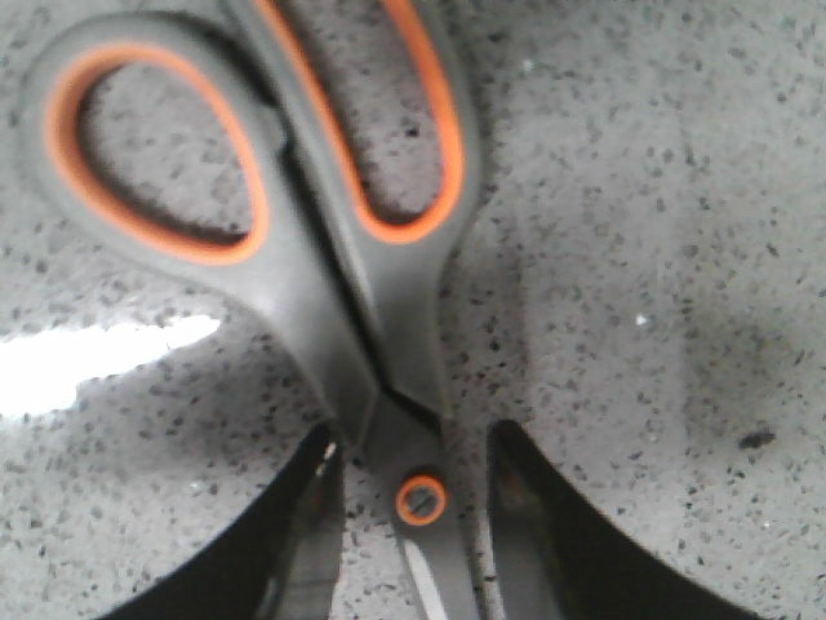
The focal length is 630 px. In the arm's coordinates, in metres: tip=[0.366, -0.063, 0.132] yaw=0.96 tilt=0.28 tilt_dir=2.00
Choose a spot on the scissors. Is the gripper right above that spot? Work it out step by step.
Scissors: at (311, 297)
Where the gripper would land: (410, 441)
Gap right in the picture ≈ -0.018 m
Gap up in the picture ≈ 0.031 m
Picture right, in the arm's axes = (cos(yaw), sin(yaw)) = (cos(0.96), sin(0.96)) = (0.574, 0.819)
Picture up, in the arm's axes = (-sin(yaw), cos(yaw)) = (-0.819, 0.574)
Move = gap right × picture right + gap up × picture up = -0.018 × (0.574, 0.819) + 0.031 × (-0.819, 0.574) = (-0.036, 0.003) m
New position = tip + move = (0.366, -0.063) + (-0.036, 0.003) = (0.330, -0.060) m
Distance to move = √((-0.036)² + 0.003²) = 0.036 m
Lined up (within 0.02 m)? 0.036 ≥ 0.02, so no
